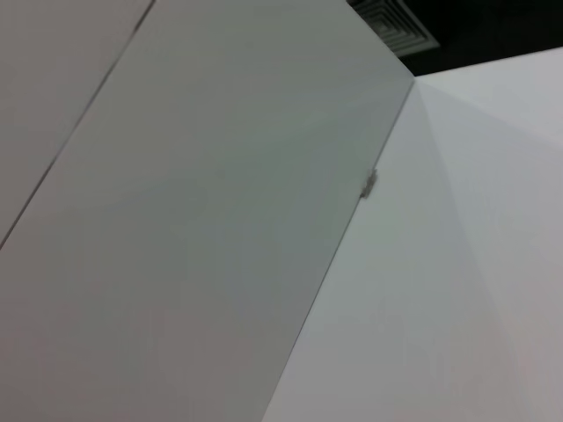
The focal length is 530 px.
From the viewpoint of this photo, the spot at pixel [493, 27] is 288.0 cm away.
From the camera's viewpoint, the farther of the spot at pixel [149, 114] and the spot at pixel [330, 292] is the spot at pixel [330, 292].
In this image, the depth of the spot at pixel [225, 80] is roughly 68.2 cm.
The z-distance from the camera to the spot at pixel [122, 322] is 64.1 cm.
